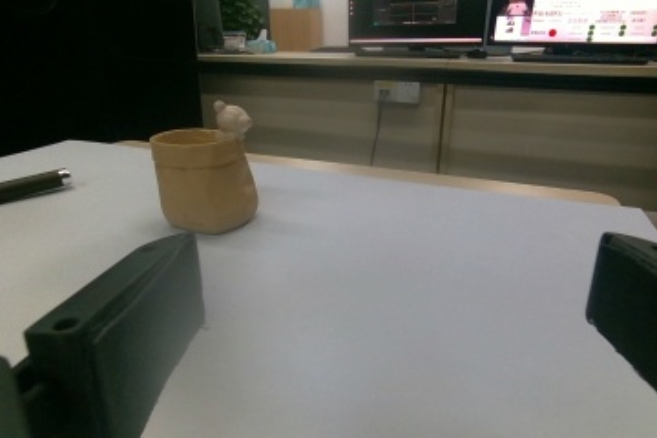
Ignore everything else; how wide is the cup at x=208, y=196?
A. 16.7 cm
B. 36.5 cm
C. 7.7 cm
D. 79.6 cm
C.
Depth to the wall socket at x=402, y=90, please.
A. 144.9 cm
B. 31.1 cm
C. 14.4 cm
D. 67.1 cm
A.
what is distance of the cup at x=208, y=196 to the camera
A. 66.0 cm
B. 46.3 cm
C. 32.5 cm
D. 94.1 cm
C.
